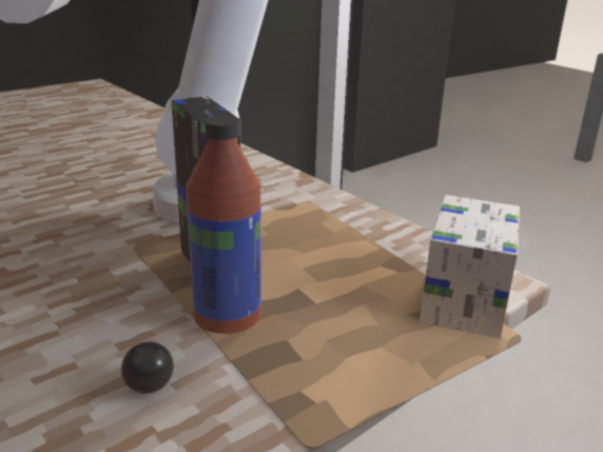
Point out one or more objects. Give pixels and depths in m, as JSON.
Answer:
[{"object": "bottle", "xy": [225, 233], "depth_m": 0.555}, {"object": "box", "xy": [470, 266], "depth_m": 0.580}, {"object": "ball", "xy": [147, 367], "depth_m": 0.507}]

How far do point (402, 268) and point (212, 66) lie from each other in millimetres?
329

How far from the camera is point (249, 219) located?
1.838ft

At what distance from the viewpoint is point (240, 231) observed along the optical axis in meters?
0.56

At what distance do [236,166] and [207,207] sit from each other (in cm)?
4.4

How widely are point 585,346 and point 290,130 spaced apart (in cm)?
102.7

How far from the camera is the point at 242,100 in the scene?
5.607 feet

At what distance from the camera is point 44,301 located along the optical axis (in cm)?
64.9

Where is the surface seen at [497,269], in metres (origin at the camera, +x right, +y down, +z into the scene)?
(0.184, 0.041, 0.573)

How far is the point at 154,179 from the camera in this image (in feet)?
3.10

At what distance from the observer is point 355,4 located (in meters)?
2.37

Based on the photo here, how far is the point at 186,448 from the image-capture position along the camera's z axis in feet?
1.57

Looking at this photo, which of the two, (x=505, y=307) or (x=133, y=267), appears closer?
(x=505, y=307)

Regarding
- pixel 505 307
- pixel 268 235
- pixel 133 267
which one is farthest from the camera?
pixel 268 235

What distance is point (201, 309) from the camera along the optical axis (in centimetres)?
60.0

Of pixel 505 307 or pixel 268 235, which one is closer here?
pixel 505 307

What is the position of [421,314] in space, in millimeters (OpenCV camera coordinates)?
(121, 90, 621)

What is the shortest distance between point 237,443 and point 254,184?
0.22 meters
